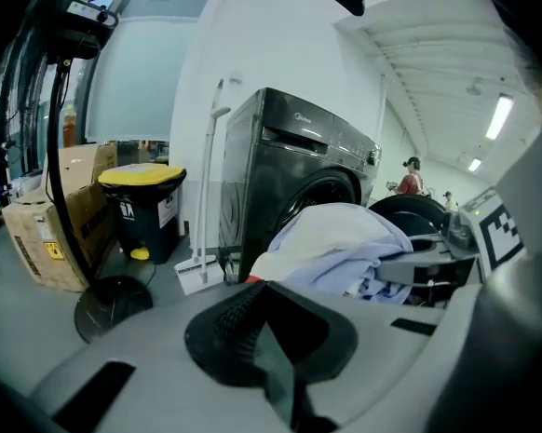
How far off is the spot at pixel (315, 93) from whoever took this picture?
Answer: Around 0.979 m
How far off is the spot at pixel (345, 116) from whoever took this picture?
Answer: Around 1.229 m
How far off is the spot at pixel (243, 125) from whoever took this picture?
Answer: Around 0.359 m
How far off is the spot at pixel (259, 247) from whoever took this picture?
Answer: Around 0.420 m
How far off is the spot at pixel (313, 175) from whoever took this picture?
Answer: Around 0.382 m
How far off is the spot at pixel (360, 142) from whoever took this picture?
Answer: Around 0.406 m
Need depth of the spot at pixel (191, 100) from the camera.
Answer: Around 0.637 m
